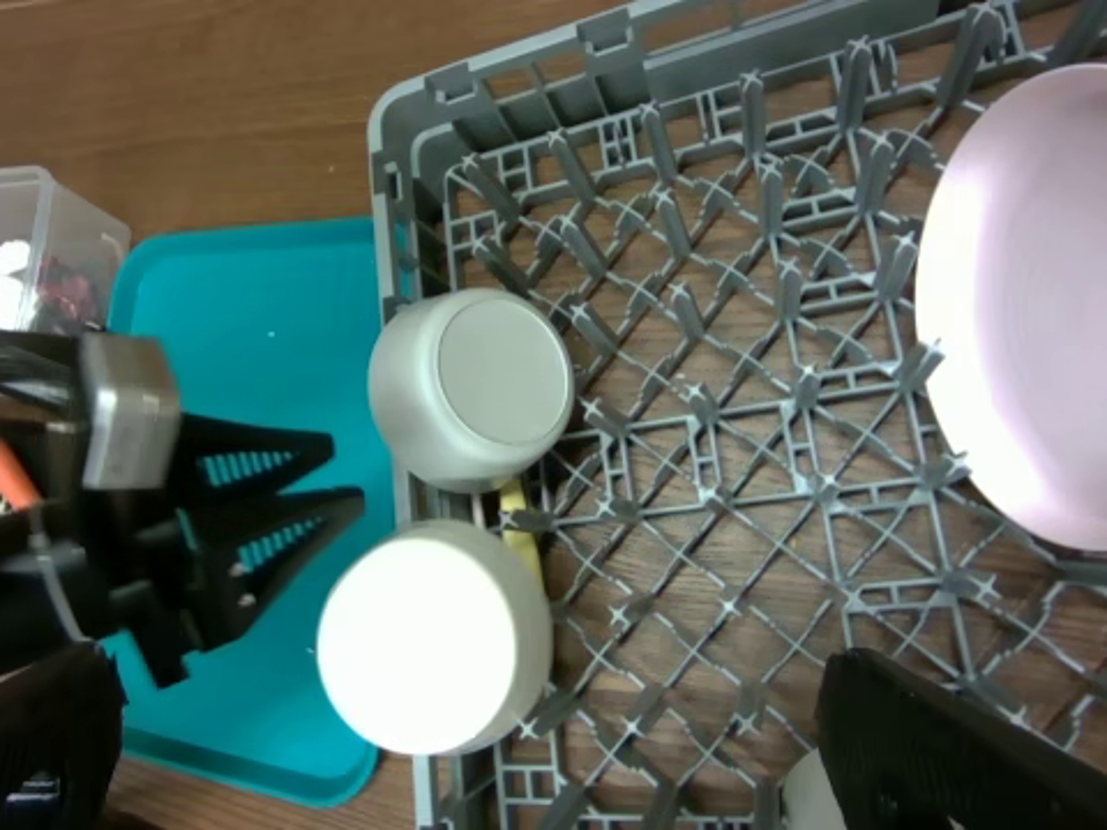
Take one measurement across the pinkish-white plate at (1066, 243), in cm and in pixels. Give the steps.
Actual size ≈ 18.1 cm
Edge pixels: (1064, 70), (1064, 542)
Apparent size = 542 - 70 = 472 px
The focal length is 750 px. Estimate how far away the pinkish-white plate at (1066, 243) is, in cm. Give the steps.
Distance = focal length * actual size / apparent size = 750 * 18.1 / 472 = 28.8 cm
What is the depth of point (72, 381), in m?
0.250
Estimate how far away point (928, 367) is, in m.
0.365
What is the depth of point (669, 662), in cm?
42.2
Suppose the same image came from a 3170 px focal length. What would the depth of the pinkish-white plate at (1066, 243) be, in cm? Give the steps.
Distance = focal length * actual size / apparent size = 3170 * 18.1 / 472 = 121.6 cm
